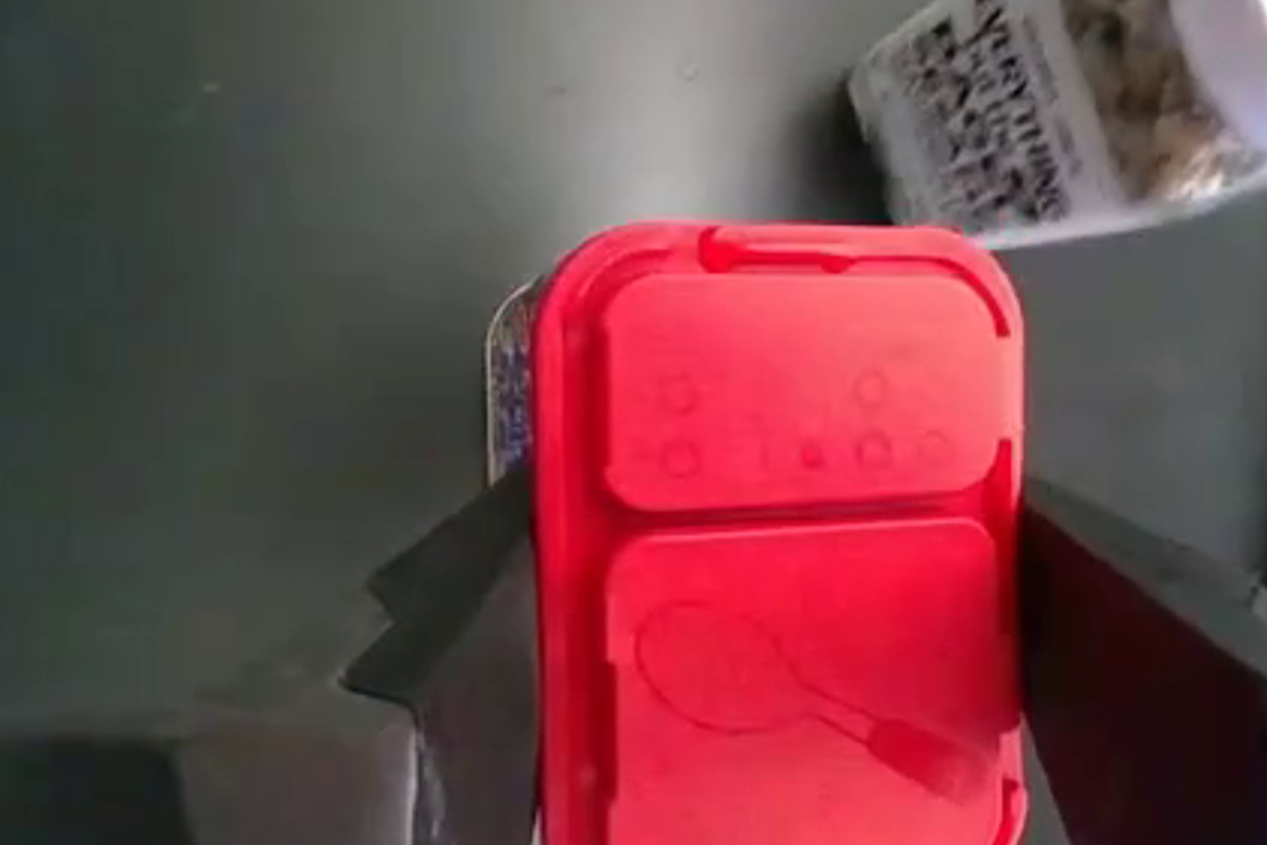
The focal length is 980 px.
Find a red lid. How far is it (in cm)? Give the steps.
Position in the image: (783, 485)
Endpoints: (540, 550), (1016, 547)
Size in pixels = sqrt((1016 - 540)**2 + (550 - 547)**2) = 476 px
Physical size ~ 4.4 cm
Depth = focal length * physical size / size in pixels = 980 * 4.4 / 476 = 9.1 cm
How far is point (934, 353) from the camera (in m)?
0.088
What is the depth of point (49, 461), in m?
0.174
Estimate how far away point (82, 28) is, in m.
0.176
